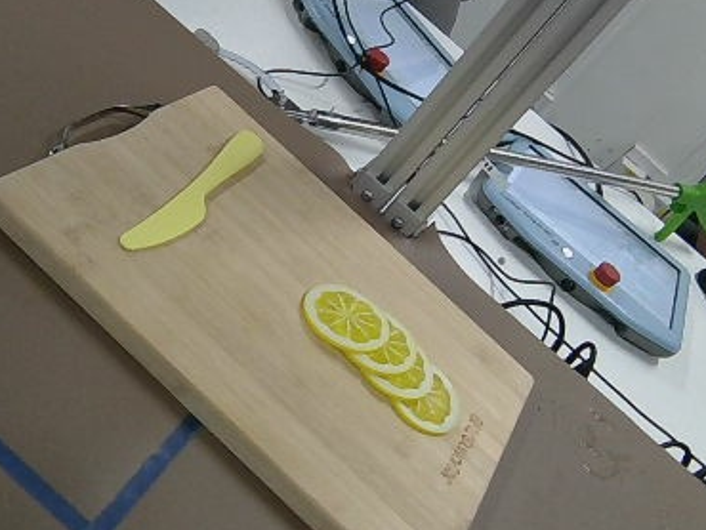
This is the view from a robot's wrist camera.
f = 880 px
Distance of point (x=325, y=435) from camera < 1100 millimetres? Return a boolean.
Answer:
True
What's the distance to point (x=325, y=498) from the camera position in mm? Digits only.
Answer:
473
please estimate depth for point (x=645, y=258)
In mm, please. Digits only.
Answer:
1150
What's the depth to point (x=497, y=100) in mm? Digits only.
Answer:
626
